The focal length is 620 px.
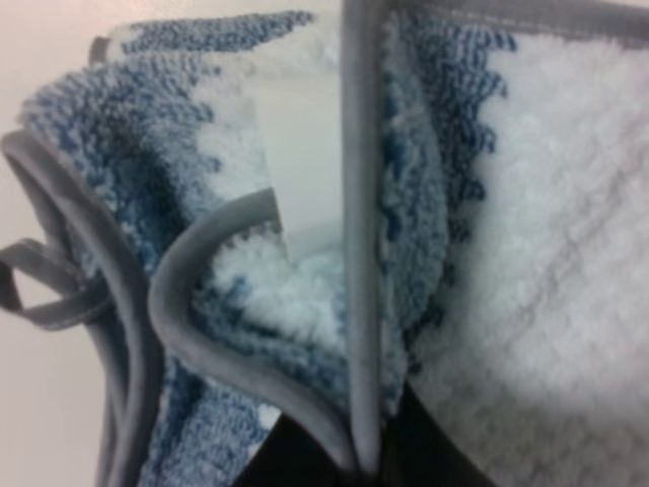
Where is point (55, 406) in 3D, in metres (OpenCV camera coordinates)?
(-0.101, 0.060, 0.231)

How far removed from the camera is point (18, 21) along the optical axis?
7.70 inches

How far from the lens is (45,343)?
22.5cm

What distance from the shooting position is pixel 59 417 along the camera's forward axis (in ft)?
0.760

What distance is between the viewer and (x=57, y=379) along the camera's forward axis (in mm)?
228

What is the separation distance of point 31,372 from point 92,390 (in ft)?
0.077

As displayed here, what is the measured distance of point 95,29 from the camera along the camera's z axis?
0.193 m

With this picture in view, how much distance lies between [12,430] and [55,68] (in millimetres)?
136

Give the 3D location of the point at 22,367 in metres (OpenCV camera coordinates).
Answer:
(-0.111, 0.045, 0.228)

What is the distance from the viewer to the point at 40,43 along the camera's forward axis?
0.197 metres

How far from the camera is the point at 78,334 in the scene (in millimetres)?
222

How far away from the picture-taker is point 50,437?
0.769 ft

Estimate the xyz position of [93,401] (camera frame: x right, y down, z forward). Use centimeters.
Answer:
(-8.5, 5.7, 22.8)

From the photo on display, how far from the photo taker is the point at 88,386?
22.7 centimetres
